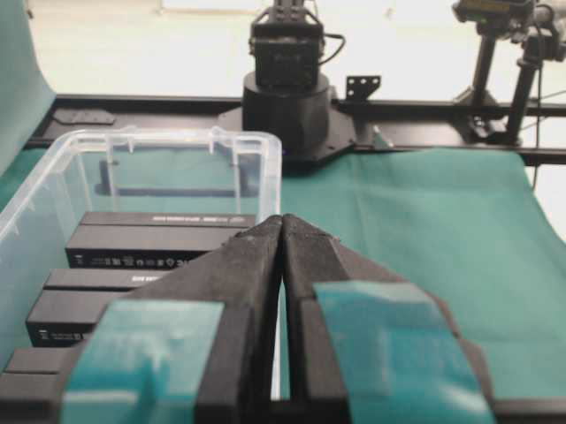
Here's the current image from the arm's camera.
- I need the actual distance from the case at <266, 150> to point <90, 162>, not the on-screen one. Roughly is fine. Tell me briefly.
- Roughly 0.15 metres in a straight line.
- If I'm looking through this camera, how far away is the dark rail at <442, 109>? Roughly is fine. Answer in a sentence.
- It's about 0.83 metres away.
- How far back from the lens is the boxes at <151, 243>? Roughly is fine. Tell me briefly.
- Around 0.44 metres.
